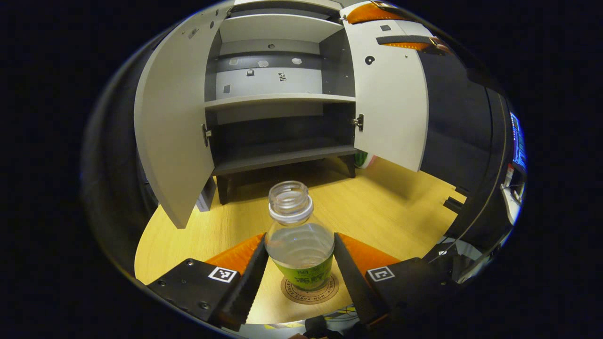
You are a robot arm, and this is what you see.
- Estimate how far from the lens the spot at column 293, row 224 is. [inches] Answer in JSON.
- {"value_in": 4.2}
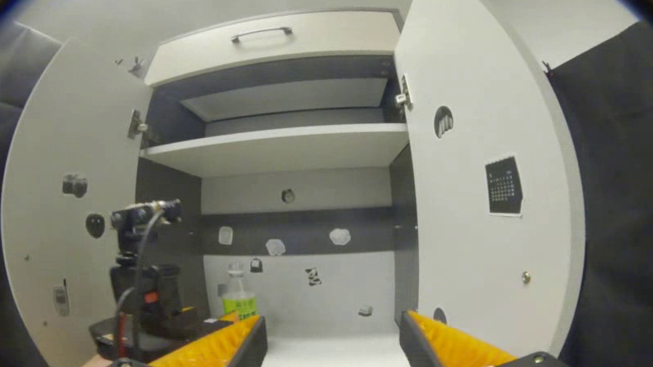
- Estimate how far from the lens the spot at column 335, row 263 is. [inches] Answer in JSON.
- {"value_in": 22.6}
